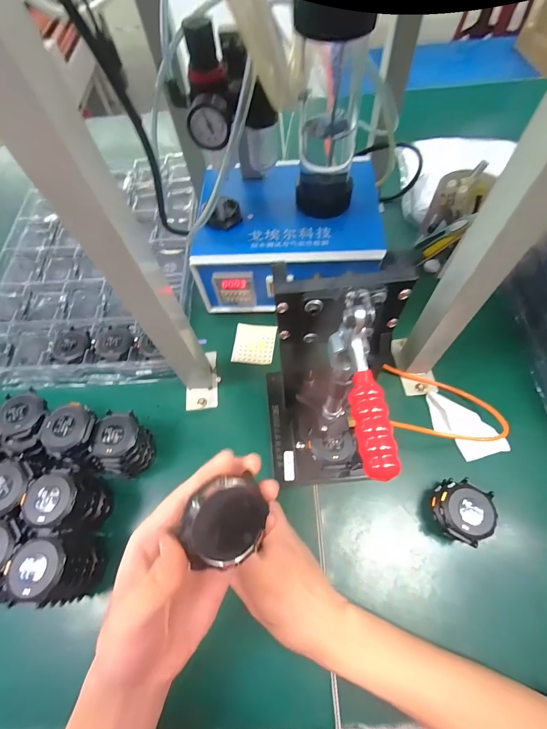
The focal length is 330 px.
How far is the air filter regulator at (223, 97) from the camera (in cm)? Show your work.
Opposite edges: (184, 20), (261, 179)
Physical span ≈ 18.9 cm
Apparent span = √((261 − 184)² + (179 − 20)²) = 177 px
Distance = focal length × physical span / apparent span = 330 × 18.9 / 177 = 35.2 cm
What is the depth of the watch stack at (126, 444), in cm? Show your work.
Opposite edges: (89, 448), (155, 448)
Physical span ≈ 7.3 cm
Apparent span = 155 − 89 = 66 px
Distance = focal length × physical span / apparent span = 330 × 7.3 / 66 = 36.5 cm
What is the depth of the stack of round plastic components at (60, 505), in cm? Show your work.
Opposite edges: (22, 501), (113, 501)
Physical span ≈ 9.1 cm
Apparent span = 113 − 22 = 91 px
Distance = focal length × physical span / apparent span = 330 × 9.1 / 91 = 33.0 cm
